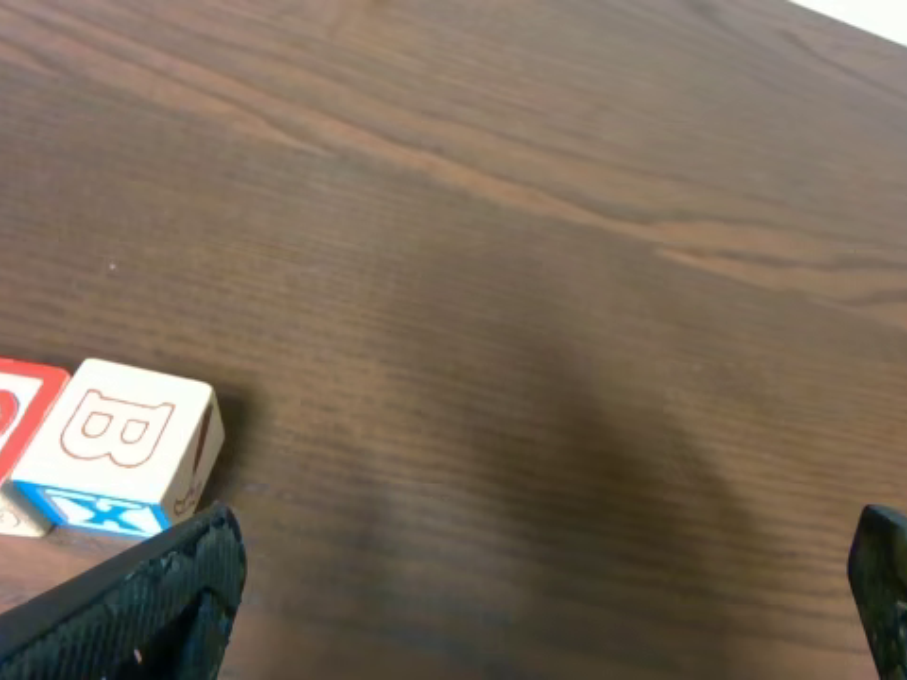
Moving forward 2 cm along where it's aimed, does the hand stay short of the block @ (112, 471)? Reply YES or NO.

YES

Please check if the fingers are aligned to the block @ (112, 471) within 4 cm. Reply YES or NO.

NO

